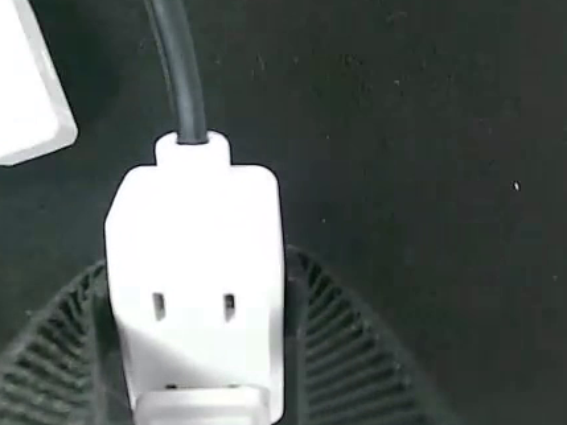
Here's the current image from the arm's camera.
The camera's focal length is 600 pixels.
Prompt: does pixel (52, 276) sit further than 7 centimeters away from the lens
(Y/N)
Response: Y

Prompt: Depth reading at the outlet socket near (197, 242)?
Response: approx. 10.6 centimeters

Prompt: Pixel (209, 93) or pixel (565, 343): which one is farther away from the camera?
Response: pixel (565, 343)

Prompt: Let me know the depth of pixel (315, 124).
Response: approx. 16.2 centimeters

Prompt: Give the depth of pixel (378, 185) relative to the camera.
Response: approx. 16.9 centimeters

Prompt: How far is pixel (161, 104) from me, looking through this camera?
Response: approx. 15.1 centimeters

